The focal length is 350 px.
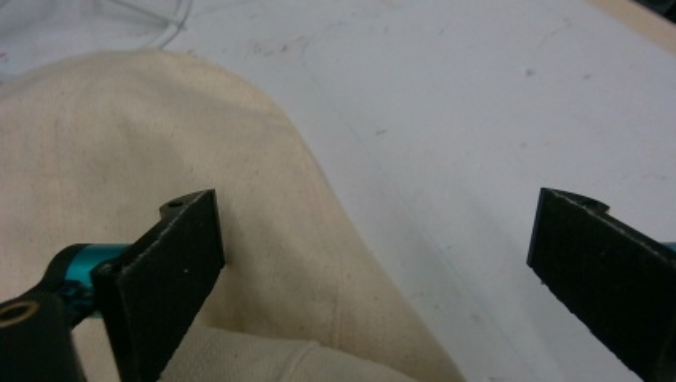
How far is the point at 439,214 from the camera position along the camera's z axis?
0.492 feet

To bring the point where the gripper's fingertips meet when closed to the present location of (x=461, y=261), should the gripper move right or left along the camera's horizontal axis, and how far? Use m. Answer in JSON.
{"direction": "right", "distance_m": 0.041}

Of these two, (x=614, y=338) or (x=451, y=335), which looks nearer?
(x=614, y=338)

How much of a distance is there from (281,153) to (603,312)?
10.3 centimetres

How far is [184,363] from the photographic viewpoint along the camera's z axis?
0.295ft

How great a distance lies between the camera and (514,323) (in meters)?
0.13

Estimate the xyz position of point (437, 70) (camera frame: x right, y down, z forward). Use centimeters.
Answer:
(5.8, -7.0, 20.1)

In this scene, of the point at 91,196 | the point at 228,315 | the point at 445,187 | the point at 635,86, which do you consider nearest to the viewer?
the point at 228,315

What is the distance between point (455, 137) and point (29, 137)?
18.3 centimetres

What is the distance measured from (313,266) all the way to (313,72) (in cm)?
13.0

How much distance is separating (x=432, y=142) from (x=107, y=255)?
143 mm

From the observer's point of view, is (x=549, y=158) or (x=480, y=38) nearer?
(x=549, y=158)

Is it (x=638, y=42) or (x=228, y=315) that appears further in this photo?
(x=638, y=42)

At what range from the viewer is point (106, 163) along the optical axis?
0.13 metres

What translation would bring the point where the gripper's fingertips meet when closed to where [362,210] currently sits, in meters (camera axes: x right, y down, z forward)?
(0.002, 0.002, 0.038)

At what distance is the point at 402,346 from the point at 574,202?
2.30 inches

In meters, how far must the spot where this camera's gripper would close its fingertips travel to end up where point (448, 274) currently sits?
0.05

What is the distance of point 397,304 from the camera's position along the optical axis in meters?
0.11

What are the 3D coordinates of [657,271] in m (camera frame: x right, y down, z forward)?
(0.057, 0.014, 0.061)

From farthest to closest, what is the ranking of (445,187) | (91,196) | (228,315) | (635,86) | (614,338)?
(635,86) > (445,187) > (91,196) > (228,315) > (614,338)

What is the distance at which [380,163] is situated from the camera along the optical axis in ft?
0.54

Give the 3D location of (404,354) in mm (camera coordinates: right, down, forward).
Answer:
(19, 47, 98)

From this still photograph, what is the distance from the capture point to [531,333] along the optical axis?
0.12m

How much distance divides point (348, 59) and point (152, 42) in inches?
4.68

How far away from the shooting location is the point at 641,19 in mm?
268

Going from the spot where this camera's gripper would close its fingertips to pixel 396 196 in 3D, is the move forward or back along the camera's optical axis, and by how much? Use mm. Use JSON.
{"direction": "forward", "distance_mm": 42}

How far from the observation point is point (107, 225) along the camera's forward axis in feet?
0.41
